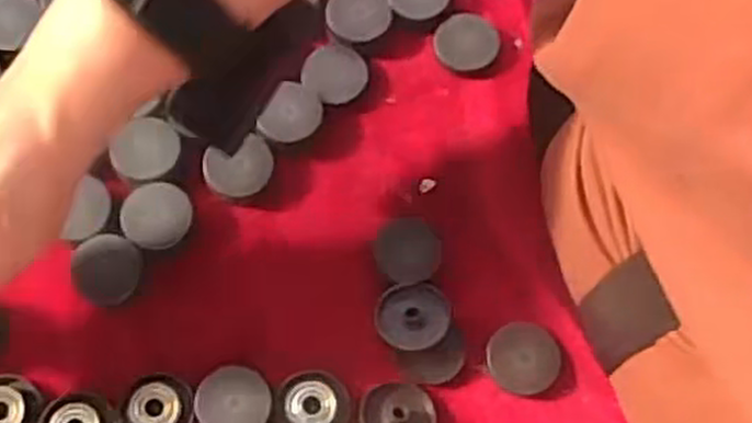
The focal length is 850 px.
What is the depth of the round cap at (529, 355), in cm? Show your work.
Edges: (485, 359), (564, 359)
Actual span ≈ 3.6 cm
Apparent span = 564 − 485 = 79 px
Distance = focal length × actual span ÷ apparent span = 850 × 3.6 ÷ 79 = 38.7 cm
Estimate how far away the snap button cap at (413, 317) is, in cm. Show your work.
Edges: (374, 315), (452, 315)
Actual span ≈ 3.6 cm
Apparent span = 452 − 374 = 78 px
Distance = focal length × actual span ÷ apparent span = 850 × 3.6 ÷ 78 = 39.2 cm
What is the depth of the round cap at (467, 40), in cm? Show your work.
Edges: (432, 44), (502, 44)
Actual span ≈ 3.5 cm
Apparent span = 502 − 432 = 70 px
Distance = focal length × actual span ÷ apparent span = 850 × 3.5 ÷ 70 = 42.5 cm
